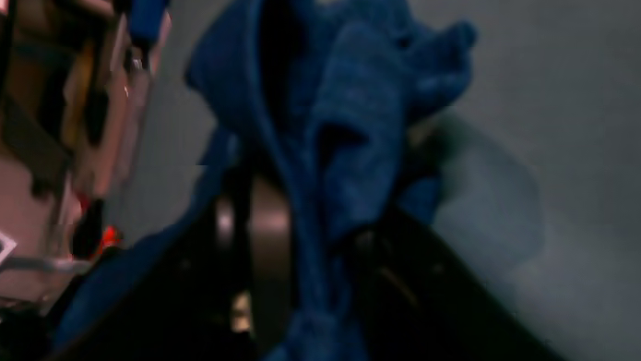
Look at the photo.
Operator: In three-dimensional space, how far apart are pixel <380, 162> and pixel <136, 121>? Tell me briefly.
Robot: 0.510 m
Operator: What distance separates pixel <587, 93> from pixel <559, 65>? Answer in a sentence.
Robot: That's roughly 0.012 m.
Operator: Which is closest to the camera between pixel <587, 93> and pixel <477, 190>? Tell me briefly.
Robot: Looks like pixel <587, 93>.
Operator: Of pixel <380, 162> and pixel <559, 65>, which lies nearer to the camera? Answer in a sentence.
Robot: That would be pixel <380, 162>.
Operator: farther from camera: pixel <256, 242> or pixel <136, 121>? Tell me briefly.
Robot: Probably pixel <136, 121>.
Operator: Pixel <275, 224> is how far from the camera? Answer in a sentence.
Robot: That's 0.091 m.
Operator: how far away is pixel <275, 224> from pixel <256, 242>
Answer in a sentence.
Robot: I'd say 0.005 m.
